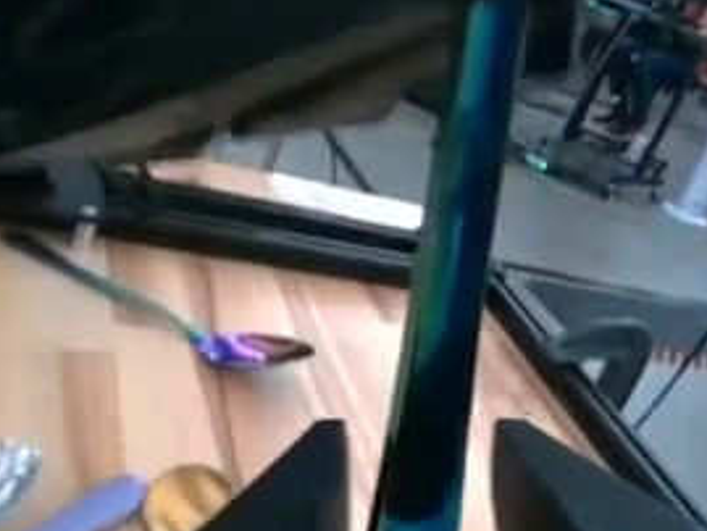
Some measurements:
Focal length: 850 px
pixel 143,253 camera depth (inches): 21.8
further back: pixel 411,479 or pixel 603,219: pixel 603,219
pixel 122,172 observed depth (inches): 23.8
viewer distance to pixel 80,227 (inches): 21.1
measured depth of pixel 74,411 (inches): 15.5
pixel 193,211 range from camera (inches): 23.7
3D distance between pixel 80,227 and pixel 411,479 (inches): 19.1
